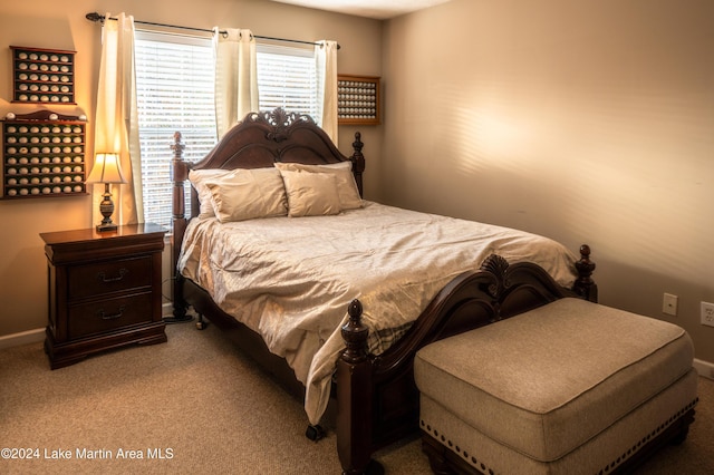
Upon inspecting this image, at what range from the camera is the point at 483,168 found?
13.1 feet

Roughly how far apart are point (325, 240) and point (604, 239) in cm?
178

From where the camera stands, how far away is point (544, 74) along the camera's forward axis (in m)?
3.47

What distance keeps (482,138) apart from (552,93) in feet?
2.17

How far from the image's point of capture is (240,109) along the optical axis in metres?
3.91

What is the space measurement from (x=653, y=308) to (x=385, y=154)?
8.74 feet

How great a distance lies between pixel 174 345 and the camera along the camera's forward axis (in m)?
3.29

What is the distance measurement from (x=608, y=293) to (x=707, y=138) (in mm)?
1049

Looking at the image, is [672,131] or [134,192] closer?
[672,131]

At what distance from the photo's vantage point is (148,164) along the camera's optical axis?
12.0ft

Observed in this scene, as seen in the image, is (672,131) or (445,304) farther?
(672,131)

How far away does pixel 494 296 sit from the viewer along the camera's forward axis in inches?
89.3

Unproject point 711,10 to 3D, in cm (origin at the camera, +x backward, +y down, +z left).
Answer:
(-266, -117, -183)

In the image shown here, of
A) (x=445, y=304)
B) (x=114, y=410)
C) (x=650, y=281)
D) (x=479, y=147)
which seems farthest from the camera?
(x=479, y=147)

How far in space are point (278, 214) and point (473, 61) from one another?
1.92m

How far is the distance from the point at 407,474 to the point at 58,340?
2.12 metres

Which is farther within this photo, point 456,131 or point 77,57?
point 456,131

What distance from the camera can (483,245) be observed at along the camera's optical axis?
8.41 ft

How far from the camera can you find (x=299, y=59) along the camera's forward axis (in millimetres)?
4289

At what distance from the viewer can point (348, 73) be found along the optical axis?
462 cm

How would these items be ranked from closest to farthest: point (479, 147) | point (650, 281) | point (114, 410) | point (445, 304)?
point (445, 304), point (114, 410), point (650, 281), point (479, 147)

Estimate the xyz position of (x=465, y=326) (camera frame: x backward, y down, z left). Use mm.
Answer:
(-2191, 377, -462)

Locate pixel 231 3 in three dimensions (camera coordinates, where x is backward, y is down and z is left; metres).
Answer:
(-3.87, -1.76, 0.94)
